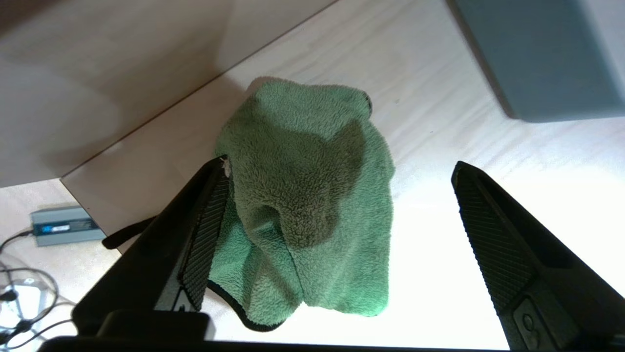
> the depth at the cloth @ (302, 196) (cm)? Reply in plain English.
The camera sees the cloth @ (302, 196) at a depth of 17.1 cm.
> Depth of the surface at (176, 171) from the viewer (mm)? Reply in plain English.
The z-distance from the camera to the surface at (176, 171) is 229 mm.
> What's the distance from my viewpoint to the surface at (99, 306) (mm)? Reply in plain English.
The depth of the surface at (99, 306) is 64 mm.
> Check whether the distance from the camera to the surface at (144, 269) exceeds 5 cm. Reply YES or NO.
YES
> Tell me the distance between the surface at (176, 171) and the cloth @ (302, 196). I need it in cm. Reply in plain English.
Going straight from the surface at (176, 171) to the cloth @ (302, 196) covers 11.1 cm.
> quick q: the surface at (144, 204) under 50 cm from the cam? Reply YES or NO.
YES
